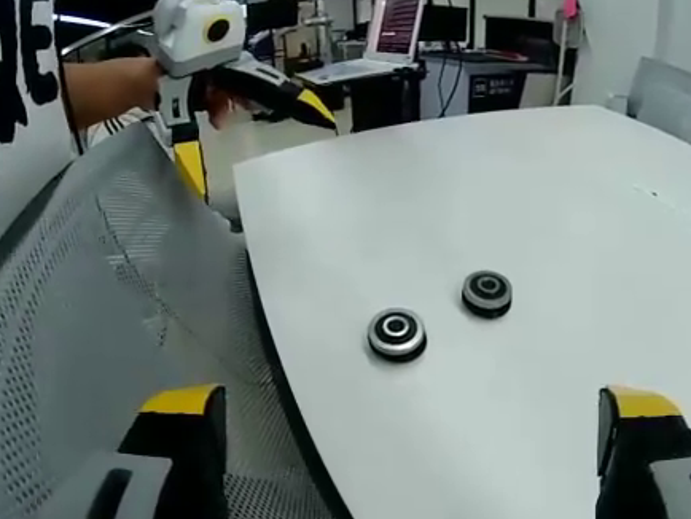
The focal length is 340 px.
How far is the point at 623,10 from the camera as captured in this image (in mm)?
1162

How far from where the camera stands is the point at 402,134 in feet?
2.083

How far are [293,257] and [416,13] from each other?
69.2cm

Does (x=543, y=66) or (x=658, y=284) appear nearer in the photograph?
(x=658, y=284)

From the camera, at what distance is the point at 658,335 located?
0.195 m

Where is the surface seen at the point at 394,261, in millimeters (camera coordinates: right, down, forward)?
(48, 2, 330)

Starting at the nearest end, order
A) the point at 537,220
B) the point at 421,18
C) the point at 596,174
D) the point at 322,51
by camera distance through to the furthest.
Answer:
the point at 537,220 → the point at 596,174 → the point at 421,18 → the point at 322,51

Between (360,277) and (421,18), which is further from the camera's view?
(421,18)

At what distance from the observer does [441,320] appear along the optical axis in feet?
0.864

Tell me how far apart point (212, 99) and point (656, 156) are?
848 mm

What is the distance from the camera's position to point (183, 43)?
21.2 cm

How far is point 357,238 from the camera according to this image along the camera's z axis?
0.368 m

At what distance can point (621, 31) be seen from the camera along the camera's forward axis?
4.152 feet

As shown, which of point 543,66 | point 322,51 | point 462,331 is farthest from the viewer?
point 322,51

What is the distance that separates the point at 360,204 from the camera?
42.6 centimetres

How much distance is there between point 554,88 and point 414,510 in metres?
2.716

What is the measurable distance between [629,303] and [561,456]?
0.174m

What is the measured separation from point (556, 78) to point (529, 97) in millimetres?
283

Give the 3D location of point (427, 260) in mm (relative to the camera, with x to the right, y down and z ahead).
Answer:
(80, 1, 325)

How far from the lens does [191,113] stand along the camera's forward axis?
26.0 cm

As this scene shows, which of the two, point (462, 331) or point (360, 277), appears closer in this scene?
point (462, 331)

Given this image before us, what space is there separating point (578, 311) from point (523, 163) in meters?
0.334

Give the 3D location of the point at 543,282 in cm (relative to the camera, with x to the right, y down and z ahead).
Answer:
(18.3, 2.5, 27.6)
